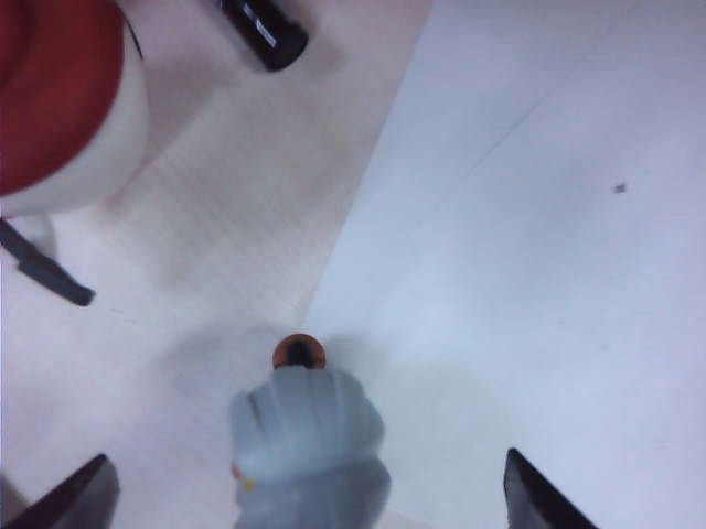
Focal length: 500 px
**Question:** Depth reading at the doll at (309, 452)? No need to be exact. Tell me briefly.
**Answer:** It's roughly 10cm from the lens.

